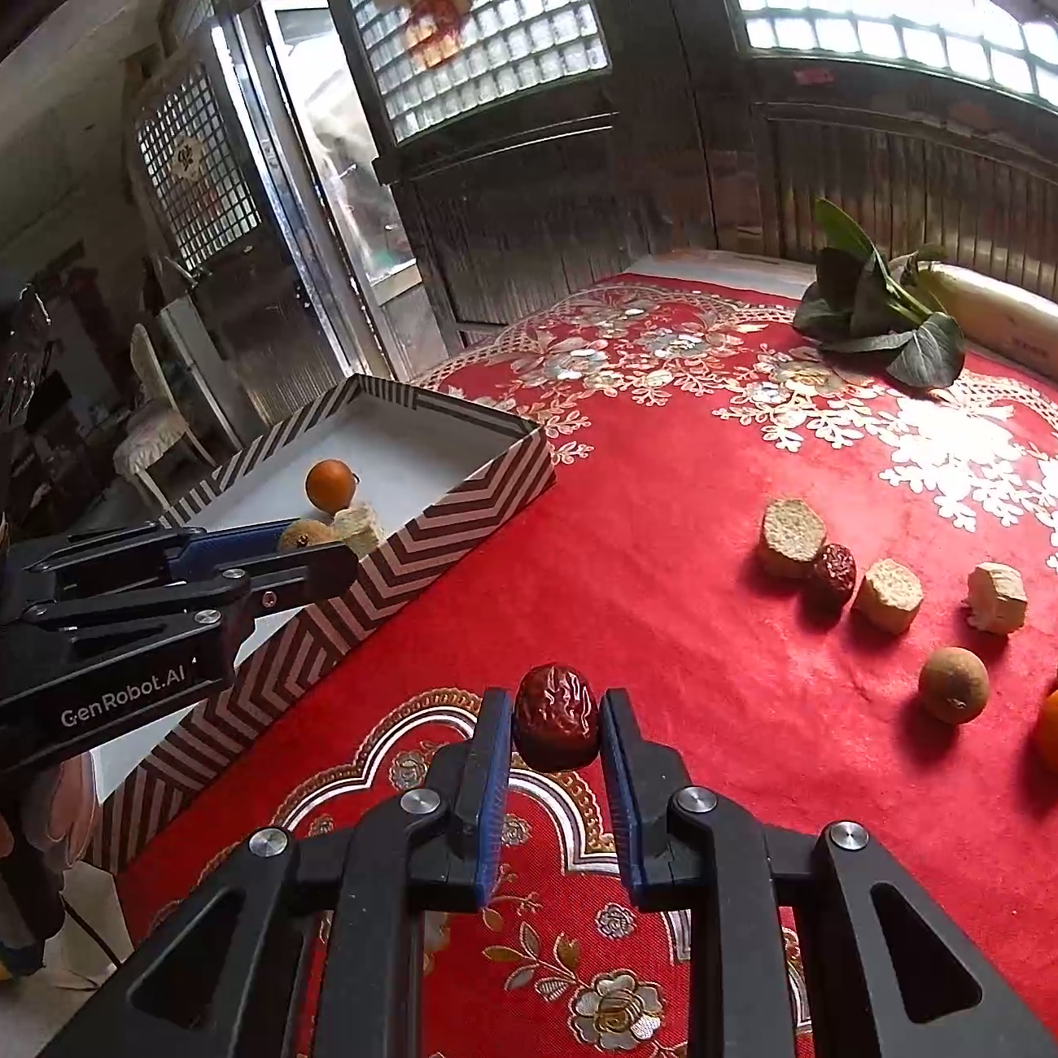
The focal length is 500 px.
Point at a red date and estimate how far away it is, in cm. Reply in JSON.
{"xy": [557, 714], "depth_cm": 11.2}
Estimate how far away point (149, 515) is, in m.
2.289
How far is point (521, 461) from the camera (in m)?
0.242
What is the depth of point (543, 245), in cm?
80.1
